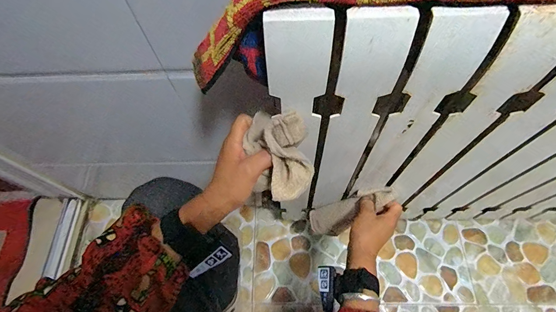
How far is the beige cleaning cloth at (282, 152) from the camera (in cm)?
35.8
